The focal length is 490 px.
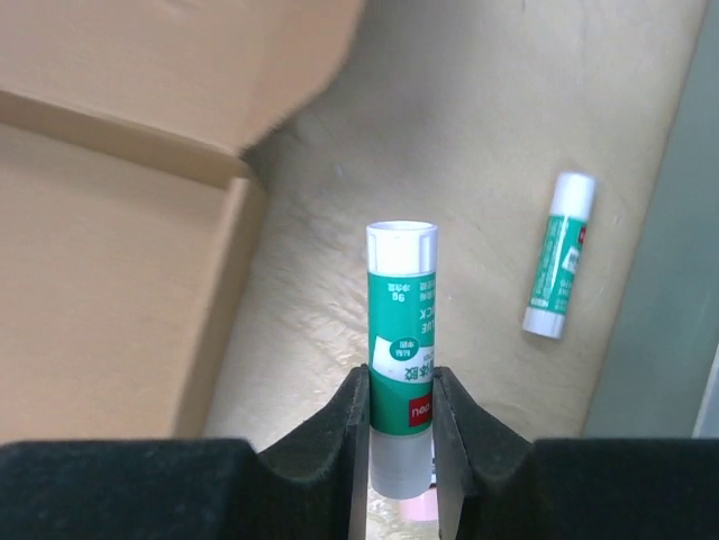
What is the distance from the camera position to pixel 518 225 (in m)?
0.246

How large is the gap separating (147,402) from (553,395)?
0.201 metres

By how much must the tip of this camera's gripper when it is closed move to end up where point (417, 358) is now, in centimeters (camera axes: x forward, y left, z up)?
(-1.8, -0.2, 0.5)

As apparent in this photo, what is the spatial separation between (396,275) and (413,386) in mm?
30

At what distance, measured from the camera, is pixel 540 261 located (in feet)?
0.771

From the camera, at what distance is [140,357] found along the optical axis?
0.780 feet

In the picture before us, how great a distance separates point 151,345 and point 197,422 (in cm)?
4.4

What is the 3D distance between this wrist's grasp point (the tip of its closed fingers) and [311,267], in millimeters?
106

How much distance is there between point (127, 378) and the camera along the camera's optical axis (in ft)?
0.779

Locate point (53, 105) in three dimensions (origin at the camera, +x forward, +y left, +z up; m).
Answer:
(0.181, 0.106, 0.057)

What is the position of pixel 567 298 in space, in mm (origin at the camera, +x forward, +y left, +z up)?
(230, -102, -14)

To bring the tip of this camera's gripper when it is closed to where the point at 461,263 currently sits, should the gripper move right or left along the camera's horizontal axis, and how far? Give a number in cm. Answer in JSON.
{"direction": "right", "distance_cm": 3.8}

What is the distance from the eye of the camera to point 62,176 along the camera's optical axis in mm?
236

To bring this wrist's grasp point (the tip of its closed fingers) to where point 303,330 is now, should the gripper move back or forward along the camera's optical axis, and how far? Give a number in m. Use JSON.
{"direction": "forward", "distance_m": 0.096}

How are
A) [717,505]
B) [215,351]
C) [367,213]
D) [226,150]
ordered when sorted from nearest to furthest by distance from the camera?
[717,505], [226,150], [215,351], [367,213]

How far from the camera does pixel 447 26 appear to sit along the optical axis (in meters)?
0.243

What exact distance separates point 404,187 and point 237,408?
0.446 ft

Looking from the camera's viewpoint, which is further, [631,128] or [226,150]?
[631,128]

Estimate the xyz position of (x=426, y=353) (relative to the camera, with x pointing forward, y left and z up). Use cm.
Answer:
(13.1, -1.8, -2.3)

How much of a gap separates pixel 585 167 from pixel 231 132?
0.177 metres

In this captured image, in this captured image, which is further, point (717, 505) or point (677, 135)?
point (677, 135)

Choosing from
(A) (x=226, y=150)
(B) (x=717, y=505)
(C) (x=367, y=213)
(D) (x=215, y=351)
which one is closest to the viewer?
(B) (x=717, y=505)

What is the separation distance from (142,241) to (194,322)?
3.13 inches

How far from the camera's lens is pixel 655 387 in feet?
0.607

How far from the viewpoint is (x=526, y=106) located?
245 millimetres

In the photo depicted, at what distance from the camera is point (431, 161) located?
0.800 feet

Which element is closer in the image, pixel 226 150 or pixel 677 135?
pixel 226 150
